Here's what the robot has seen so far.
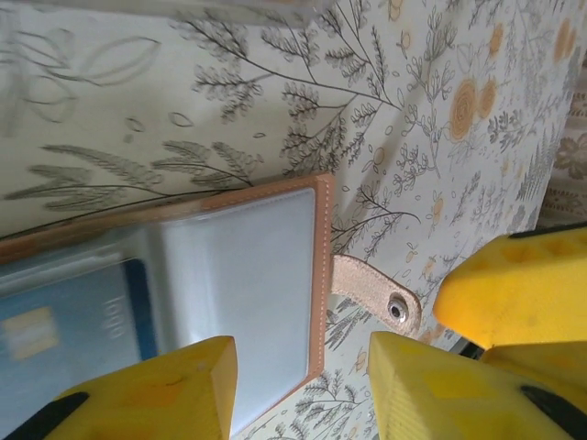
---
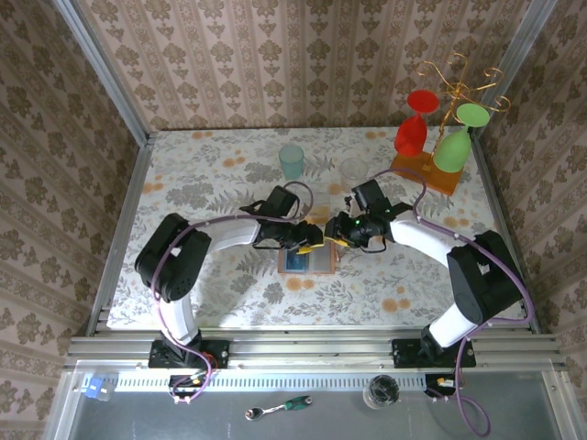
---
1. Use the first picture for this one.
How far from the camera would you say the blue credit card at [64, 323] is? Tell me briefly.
I'd say 8.2 centimeters.
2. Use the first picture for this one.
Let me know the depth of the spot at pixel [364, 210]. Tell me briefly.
That's 18.4 centimeters.
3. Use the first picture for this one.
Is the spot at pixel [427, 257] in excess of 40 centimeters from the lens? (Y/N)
N
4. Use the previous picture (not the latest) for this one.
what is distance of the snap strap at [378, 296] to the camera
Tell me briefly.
Around 15.5 centimeters.
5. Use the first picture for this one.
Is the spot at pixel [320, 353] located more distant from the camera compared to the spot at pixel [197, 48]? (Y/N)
Y
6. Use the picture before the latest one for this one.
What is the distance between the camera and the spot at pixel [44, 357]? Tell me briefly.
The camera is 8.1 centimeters from the spot at pixel [44, 357].
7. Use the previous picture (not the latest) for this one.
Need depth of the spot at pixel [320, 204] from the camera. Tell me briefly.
About 14.3 centimeters.
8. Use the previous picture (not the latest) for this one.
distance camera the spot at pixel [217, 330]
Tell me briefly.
About 12.0 centimeters.
